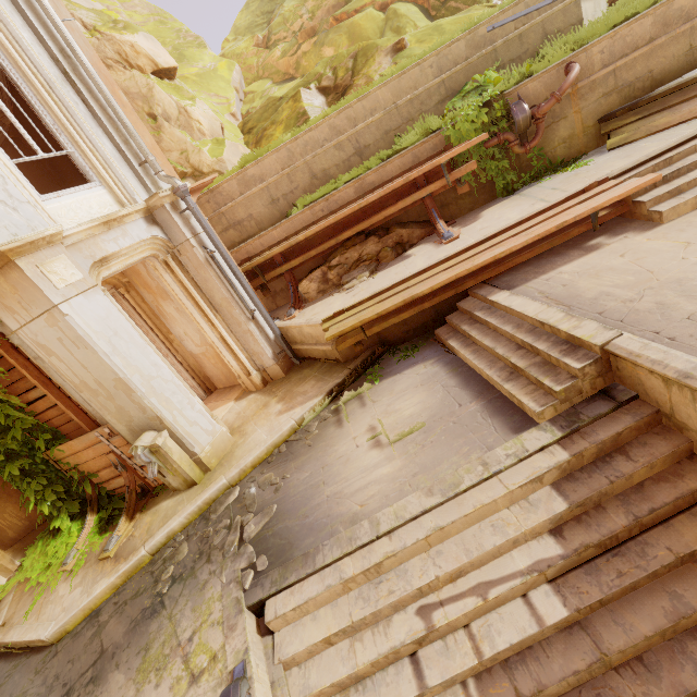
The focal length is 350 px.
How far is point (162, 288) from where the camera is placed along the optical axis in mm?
8156

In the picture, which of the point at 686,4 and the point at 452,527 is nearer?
the point at 452,527

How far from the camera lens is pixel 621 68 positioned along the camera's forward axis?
23.3 feet

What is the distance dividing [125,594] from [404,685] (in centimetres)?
421

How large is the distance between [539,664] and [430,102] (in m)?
10.7

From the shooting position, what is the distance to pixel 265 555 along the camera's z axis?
439cm

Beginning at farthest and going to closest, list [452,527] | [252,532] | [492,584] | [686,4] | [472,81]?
[472,81], [686,4], [252,532], [452,527], [492,584]

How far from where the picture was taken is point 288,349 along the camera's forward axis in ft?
27.1

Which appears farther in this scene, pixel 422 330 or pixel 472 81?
pixel 472 81

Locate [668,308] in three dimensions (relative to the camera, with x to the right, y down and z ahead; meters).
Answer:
(3.52, -0.44, 3.84)

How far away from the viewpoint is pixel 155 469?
5.88 m

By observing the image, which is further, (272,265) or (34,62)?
(272,265)

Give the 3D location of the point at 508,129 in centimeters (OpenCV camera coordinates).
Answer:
(348, -479, 760)

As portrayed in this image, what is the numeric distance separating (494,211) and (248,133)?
1047 cm

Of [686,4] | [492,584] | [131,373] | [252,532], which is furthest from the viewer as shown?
[686,4]

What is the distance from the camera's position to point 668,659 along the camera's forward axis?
2.83 meters

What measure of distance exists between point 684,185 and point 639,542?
5.35 metres

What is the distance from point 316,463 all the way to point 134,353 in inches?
138

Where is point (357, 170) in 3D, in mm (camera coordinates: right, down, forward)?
(247, -4742, 9281)

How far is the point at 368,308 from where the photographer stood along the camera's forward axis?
6.53 m

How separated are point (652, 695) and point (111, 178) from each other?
966 centimetres

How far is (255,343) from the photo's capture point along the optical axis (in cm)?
807

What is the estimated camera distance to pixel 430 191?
26.1 ft
